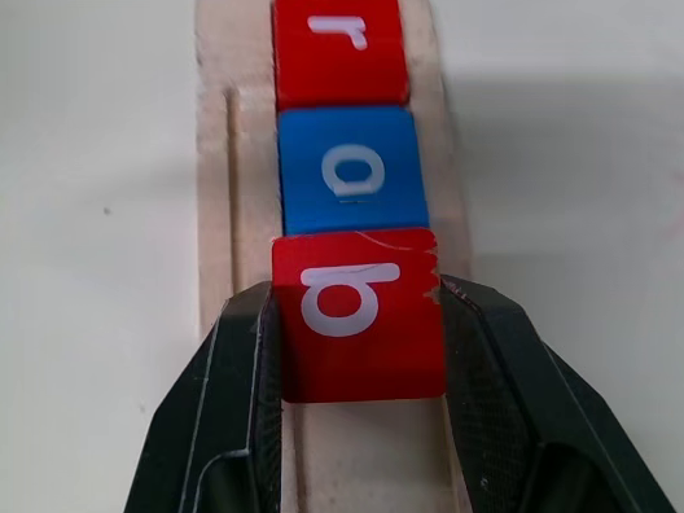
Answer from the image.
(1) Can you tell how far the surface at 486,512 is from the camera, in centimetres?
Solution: 7.3 cm
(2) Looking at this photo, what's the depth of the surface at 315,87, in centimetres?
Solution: 12.2 cm
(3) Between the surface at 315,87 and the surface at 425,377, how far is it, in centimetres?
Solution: 7.2 cm
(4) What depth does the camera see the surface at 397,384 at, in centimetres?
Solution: 9.4 cm
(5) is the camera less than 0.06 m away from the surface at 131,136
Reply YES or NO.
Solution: NO
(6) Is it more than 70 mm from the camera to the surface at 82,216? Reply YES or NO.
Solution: YES
